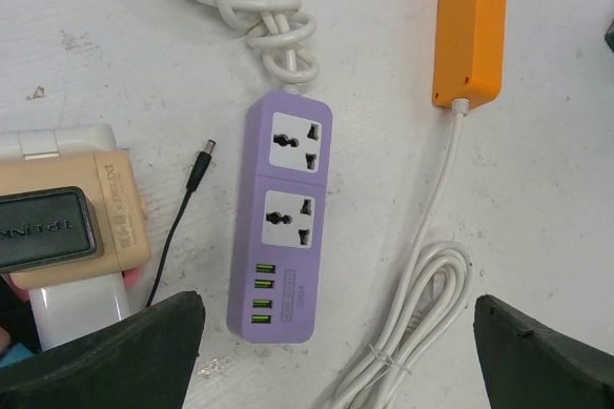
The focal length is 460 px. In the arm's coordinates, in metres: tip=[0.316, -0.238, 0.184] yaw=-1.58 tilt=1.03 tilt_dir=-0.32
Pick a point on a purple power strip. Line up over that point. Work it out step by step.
Purple power strip: pixel (283, 218)
Going straight down, the gripper lands at: (237, 292)
Offset right in the image ~ 0.027 m
Offset up in the image ~ 0.047 m
Image right, in the arm's axes = (cos(yaw), sin(yaw)) = (cos(-1.58), sin(-1.58)) = (-0.009, -1.000)
Image up, in the arm's axes = (-sin(yaw), cos(yaw)) = (1.000, -0.009)
Move = offset right * image right + offset up * image up = 0.027 * (-0.009, -1.000) + 0.047 * (1.000, -0.009) = (0.047, -0.027) m
Target = tip + move = (0.316, -0.238) + (0.047, -0.027) = (0.363, -0.265) m
Length of the move = sqrt(0.047**2 + (-0.027)**2) = 0.054 m
Lined up before the move (within 0.02 m)? 0.054 >= 0.02, so no
